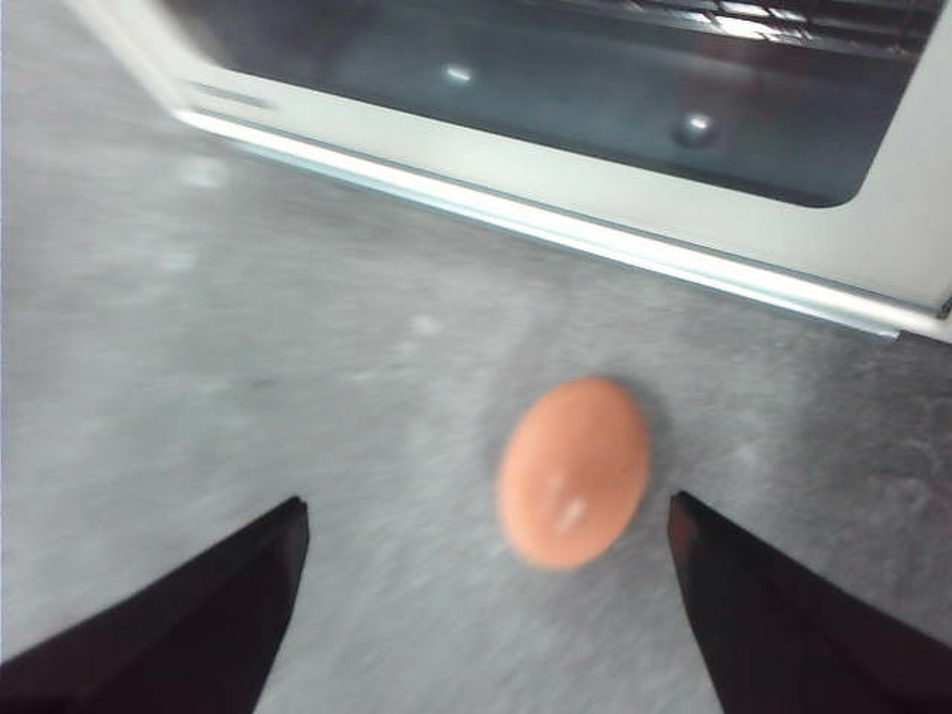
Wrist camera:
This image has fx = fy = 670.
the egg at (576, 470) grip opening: 4.3 centimeters
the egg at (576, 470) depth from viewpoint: 19.0 centimeters
